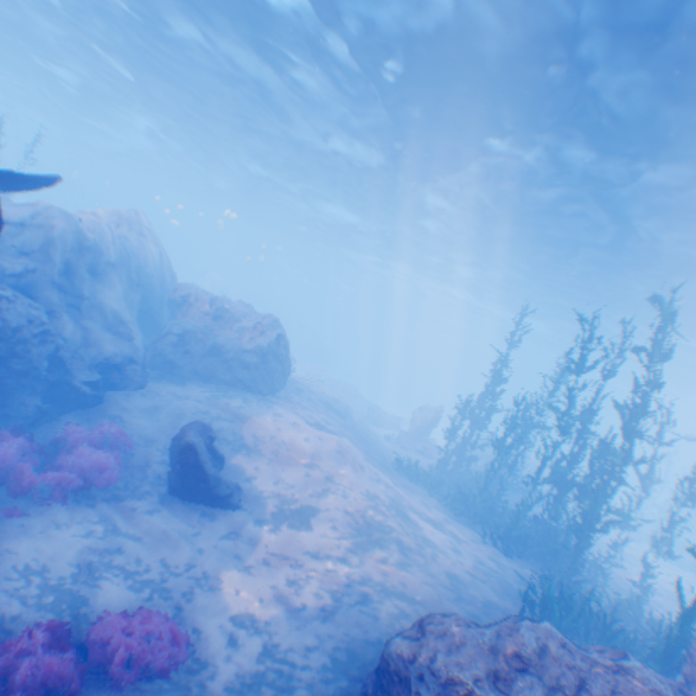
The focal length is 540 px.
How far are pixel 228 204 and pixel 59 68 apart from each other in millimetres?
21741

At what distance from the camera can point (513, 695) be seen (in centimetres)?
643

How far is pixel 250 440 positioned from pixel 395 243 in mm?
29378

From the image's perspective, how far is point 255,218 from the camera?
54.2 meters

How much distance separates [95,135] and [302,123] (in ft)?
98.3

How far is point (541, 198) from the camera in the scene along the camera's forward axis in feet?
78.6

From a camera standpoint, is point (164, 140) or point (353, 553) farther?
point (164, 140)

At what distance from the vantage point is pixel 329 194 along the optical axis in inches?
1410

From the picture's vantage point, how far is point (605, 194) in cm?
2152

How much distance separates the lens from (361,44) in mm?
17928

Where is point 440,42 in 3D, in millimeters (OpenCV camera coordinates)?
(2582, -8818, 16371)

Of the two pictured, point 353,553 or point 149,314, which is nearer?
point 353,553

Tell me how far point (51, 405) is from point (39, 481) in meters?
4.19

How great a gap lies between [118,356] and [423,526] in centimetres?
984

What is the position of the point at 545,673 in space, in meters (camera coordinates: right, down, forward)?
(2.47, 4.14, 6.94)

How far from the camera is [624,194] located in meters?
21.0

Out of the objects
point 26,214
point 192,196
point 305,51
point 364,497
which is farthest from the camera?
point 192,196

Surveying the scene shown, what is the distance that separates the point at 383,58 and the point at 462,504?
48.8 ft

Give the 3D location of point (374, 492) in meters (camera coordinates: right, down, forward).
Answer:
(0.63, 3.76, 13.92)

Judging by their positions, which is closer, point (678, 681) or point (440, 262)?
point (678, 681)

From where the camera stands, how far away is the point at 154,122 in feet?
116

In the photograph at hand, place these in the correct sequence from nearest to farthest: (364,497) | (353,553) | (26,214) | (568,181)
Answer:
(353,553) → (364,497) → (26,214) → (568,181)

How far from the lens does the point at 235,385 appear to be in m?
18.1
